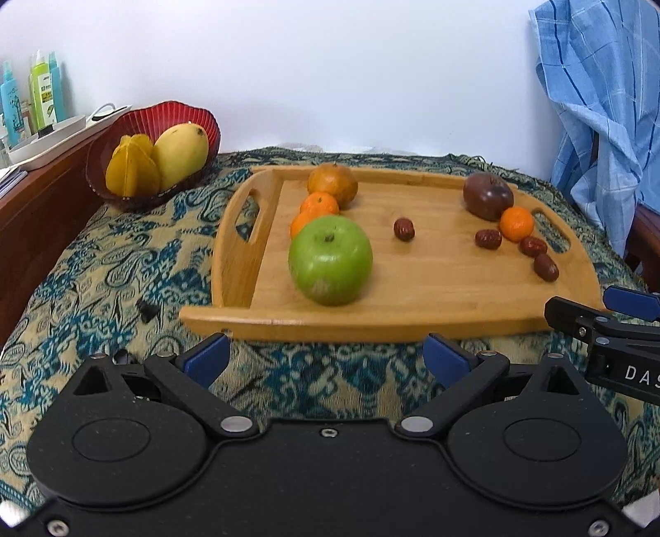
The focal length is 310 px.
### Toward the wooden tray at (413, 289), how far does the green apple at (330, 260) need to go in each camera direction: left/right, up/down, forward/back? (Unit: inches) Count right and down and forward as positive. Return JSON.
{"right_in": 2.6, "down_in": 0.9, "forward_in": 1.8}

### Based on the image, is the green apple at (330, 260) less than 4 in across? Return JSON.
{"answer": true}

